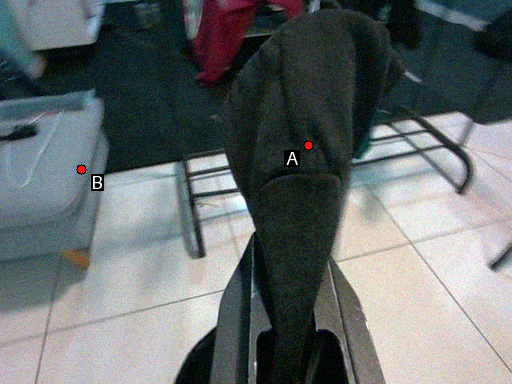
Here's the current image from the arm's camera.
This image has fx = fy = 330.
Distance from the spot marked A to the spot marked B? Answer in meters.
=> 0.839
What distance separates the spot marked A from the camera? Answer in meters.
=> 0.094
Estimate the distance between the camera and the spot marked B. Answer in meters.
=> 0.799
